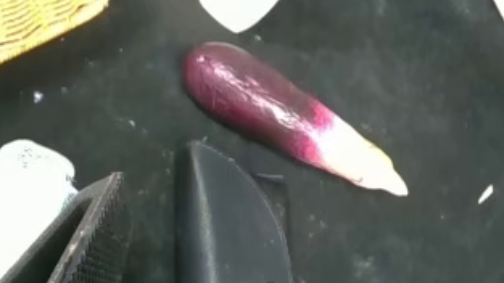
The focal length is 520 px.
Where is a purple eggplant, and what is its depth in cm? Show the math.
Position in the image: (237, 89)
Opposite edges: (188, 58), (405, 194)
Apparent span = sqrt((405 - 188)**2 + (194 - 58)**2) = 256 px
Real span ~ 17.4 cm
Distance from the camera = focal length * real span / apparent span = 520 * 17.4 / 256 = 35.3 cm
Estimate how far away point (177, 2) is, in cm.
37.2
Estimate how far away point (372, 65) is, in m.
0.409
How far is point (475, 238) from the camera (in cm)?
37.7
